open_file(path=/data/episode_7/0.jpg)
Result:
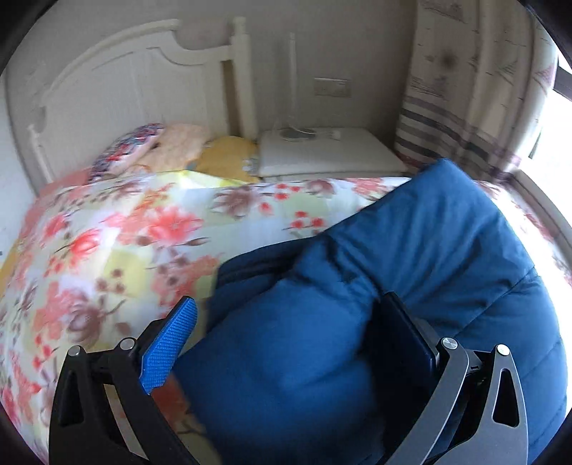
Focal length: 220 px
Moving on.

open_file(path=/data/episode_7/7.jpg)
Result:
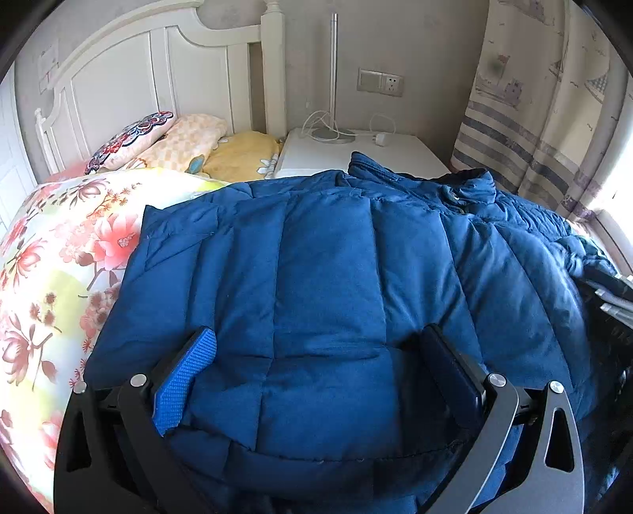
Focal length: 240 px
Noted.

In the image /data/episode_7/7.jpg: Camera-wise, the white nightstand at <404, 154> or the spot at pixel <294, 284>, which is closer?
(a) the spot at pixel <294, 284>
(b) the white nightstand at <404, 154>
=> a
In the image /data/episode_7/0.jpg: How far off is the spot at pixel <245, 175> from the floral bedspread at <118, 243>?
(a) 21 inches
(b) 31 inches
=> a
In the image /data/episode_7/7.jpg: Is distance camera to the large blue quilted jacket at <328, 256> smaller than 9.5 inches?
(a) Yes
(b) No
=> a
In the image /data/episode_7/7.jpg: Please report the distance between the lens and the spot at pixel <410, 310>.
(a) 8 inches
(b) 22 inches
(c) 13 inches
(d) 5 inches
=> d
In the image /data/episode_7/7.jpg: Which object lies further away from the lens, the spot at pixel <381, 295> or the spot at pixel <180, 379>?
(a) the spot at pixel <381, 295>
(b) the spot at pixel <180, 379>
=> a
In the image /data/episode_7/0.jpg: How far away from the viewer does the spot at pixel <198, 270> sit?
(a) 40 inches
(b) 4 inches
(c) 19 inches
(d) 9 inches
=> d
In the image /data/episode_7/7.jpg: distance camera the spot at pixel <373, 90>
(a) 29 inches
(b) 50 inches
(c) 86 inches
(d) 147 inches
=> a
